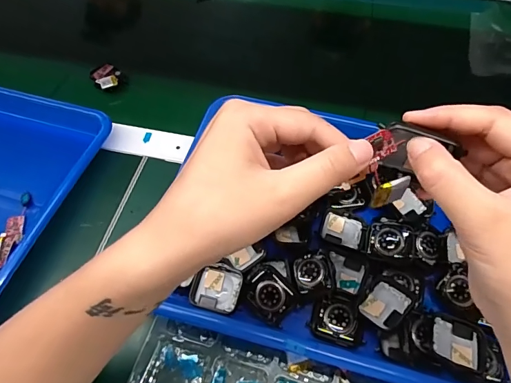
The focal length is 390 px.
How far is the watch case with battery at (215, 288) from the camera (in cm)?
32.4
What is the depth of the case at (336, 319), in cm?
31.9
